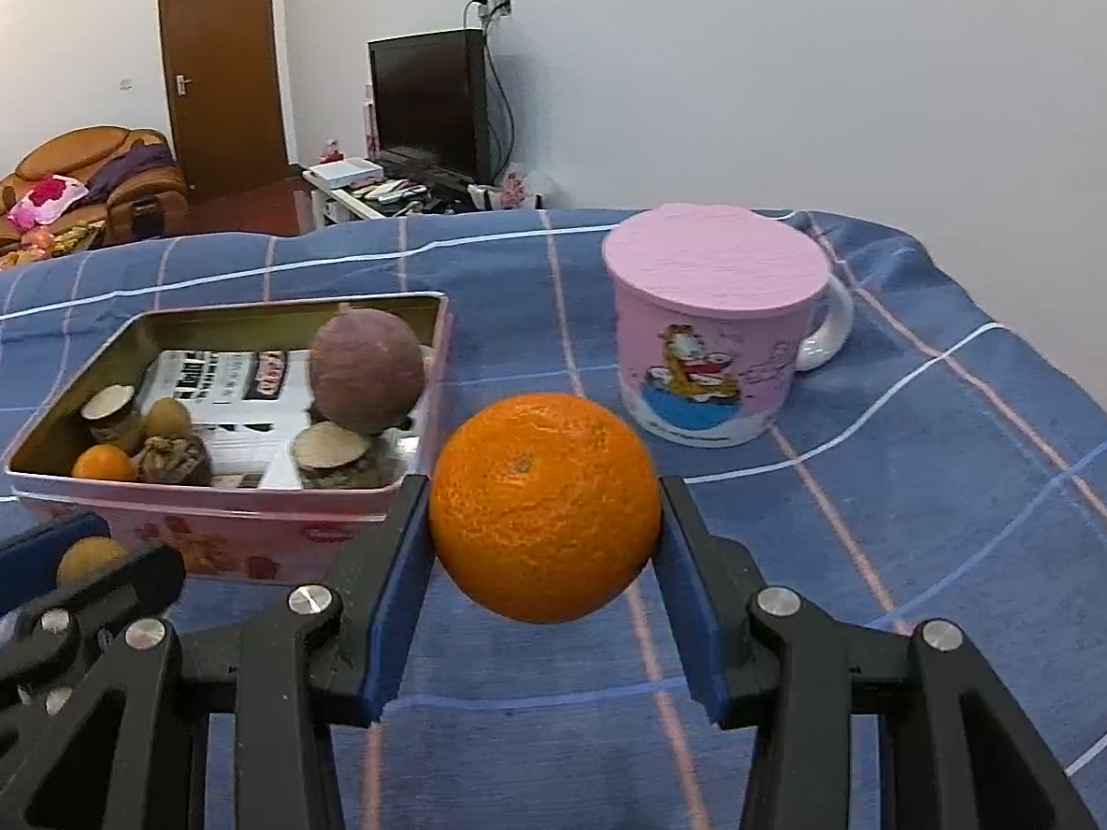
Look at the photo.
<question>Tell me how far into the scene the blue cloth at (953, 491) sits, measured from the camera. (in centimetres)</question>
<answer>17.9 centimetres</answer>
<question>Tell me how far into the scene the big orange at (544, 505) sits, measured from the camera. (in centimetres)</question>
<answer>9.4 centimetres</answer>
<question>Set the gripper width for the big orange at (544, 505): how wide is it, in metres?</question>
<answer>0.043 metres</answer>
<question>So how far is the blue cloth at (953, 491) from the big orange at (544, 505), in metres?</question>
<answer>0.188 metres</answer>
